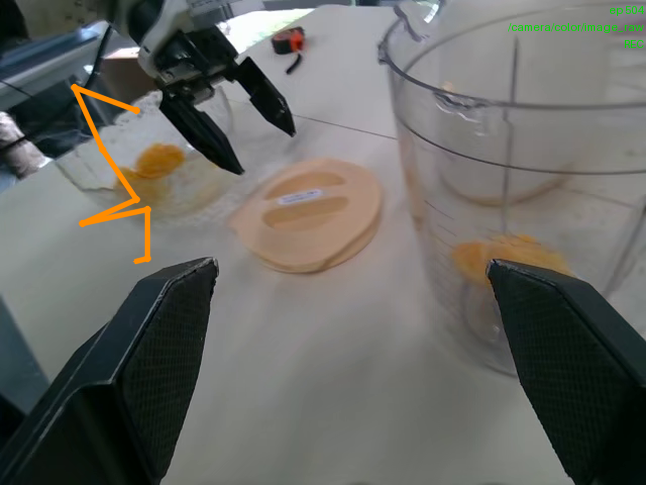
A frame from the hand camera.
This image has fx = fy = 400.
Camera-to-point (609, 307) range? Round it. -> 7 centimetres
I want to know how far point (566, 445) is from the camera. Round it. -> 7 centimetres
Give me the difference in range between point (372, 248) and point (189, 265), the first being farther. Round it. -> 23 centimetres
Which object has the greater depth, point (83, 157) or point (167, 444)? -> point (83, 157)
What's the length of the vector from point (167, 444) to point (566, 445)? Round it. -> 7 centimetres
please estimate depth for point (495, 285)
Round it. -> 10 centimetres
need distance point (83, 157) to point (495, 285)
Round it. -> 44 centimetres
